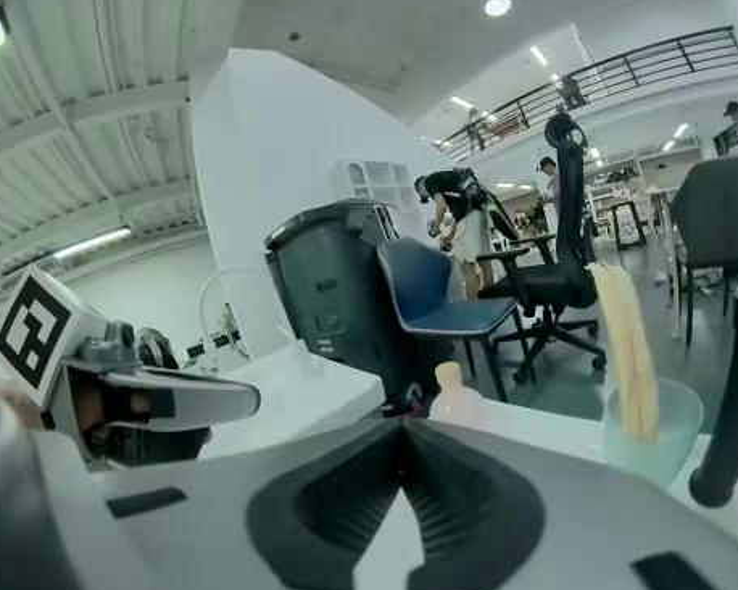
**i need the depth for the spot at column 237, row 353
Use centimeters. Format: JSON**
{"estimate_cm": 140.5}

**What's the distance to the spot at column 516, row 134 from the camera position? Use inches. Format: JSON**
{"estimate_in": 157.8}

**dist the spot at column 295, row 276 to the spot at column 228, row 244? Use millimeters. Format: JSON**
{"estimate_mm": 405}

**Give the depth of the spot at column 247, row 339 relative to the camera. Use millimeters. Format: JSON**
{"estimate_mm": 1189}

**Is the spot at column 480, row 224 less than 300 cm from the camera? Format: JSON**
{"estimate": true}

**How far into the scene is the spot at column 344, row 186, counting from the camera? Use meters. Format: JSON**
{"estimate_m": 2.352}

